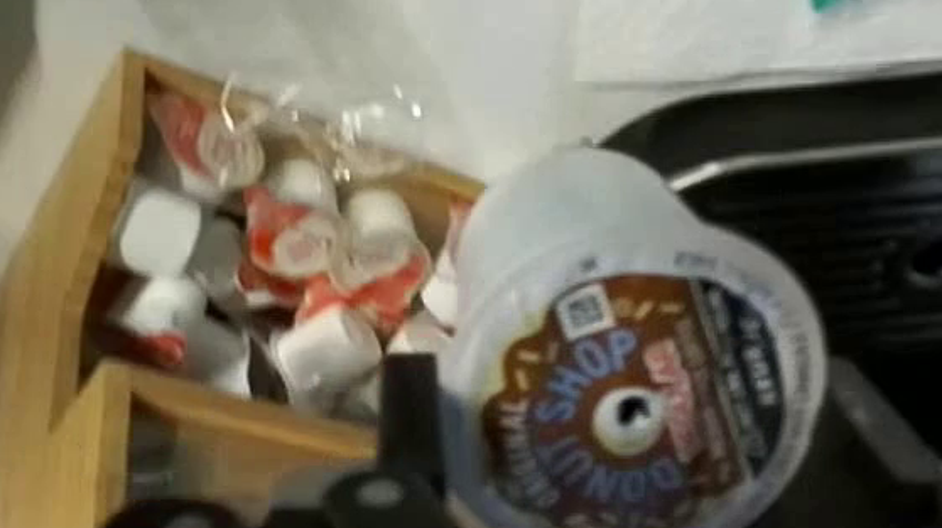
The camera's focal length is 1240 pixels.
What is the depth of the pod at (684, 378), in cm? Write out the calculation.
True size ≈ 4.8 cm
Edge pixels: (454, 332), (822, 406)
Apparent size = √((822 - 454)² + (406 - 332)²) = 375 px
Depth = focal length × true size / apparent size = 1240 × 4.8 / 375 = 15.9 cm
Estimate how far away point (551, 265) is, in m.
0.151
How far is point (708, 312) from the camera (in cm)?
15.2
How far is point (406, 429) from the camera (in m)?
0.142
